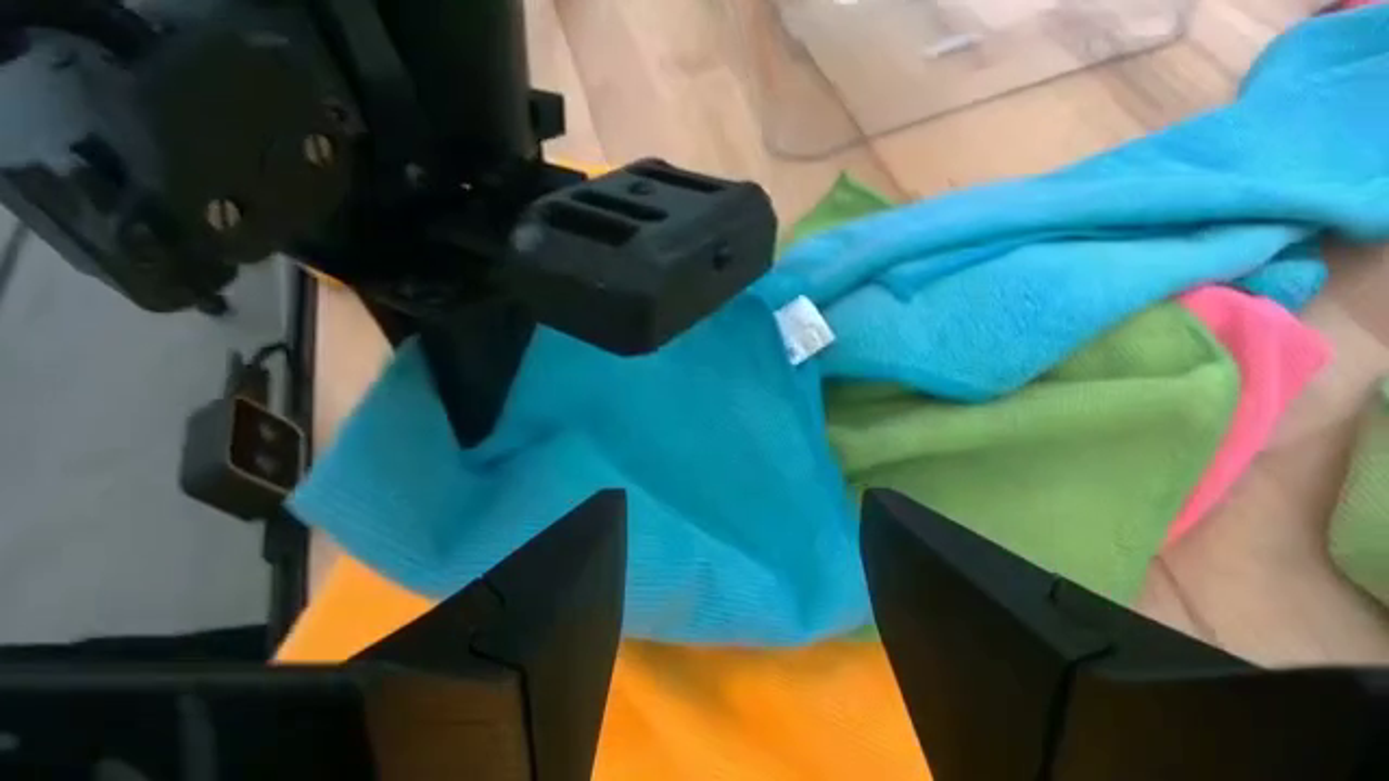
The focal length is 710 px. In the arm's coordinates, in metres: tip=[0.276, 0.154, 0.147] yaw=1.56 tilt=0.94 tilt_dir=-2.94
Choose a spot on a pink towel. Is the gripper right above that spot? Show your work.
Pink towel: at (1281, 350)
Spot straight below the gripper: (847, 683)
Offset right in the picture ≈ 0.156 m
Offset up in the picture ≈ 0.093 m
Picture right, in the arm's axes = (cos(yaw), sin(yaw)) = (cos(1.56), sin(1.56)) = (0.011, 1.000)
Picture up, in the arm's axes = (-sin(yaw), cos(yaw)) = (-1.000, 0.011)
Move = offset right * picture right + offset up * picture up = 0.156 * (0.011, 1.000) + 0.093 * (-1.000, 0.011) = (-0.091, 0.157) m
New position = tip + move = (0.276, 0.154) + (-0.091, 0.157) = (0.185, 0.311) m
Distance to move = sqrt((-0.091)^2 + 0.157^2) = 0.181 m
Lined up (within 0.02 m)? 0.181 >= 0.02, so no
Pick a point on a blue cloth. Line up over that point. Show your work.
Blue cloth: at (977, 280)
Spot straight below the gripper: (847, 683)
Offset right in the picture ≈ 0.066 m
Offset up in the picture ≈ 0.127 m
Picture right, in the arm's axes = (cos(yaw), sin(yaw)) = (cos(1.56), sin(1.56)) = (0.011, 1.000)
Picture up, in the arm's axes = (-sin(yaw), cos(yaw)) = (-1.000, 0.011)
Move = offset right * picture right + offset up * picture up = 0.066 * (0.011, 1.000) + 0.127 * (-1.000, 0.011) = (-0.126, 0.067) m
New position = tip + move = (0.276, 0.154) + (-0.126, 0.067) = (0.150, 0.221) m
Distance to move = sqrt((-0.126)^2 + 0.067^2) = 0.143 m
Lined up before moving (within 0.02 m)? 0.143 >= 0.02, so no
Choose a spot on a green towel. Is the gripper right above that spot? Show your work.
Green towel: at (1361, 508)
Spot straight below the gripper: (847, 683)
Offset right in the picture ≈ 0.164 m
Offset up in the picture ≈ 0.043 m
Picture right, in the arm's axes = (cos(yaw), sin(yaw)) = (cos(1.56), sin(1.56)) = (0.011, 1.000)
Picture up, in the arm's axes = (-sin(yaw), cos(yaw)) = (-1.000, 0.011)
Move = offset right * picture right + offset up * picture up = 0.164 * (0.011, 1.000) + 0.043 * (-1.000, 0.011) = (-0.041, 0.164) m
New position = tip + move = (0.276, 0.154) + (-0.041, 0.164) = (0.235, 0.318) m
Distance to move = sqrt((-0.041)^2 + 0.164^2) = 0.169 m
Lined up (within 0.02 m)? 0.169 >= 0.02, so no
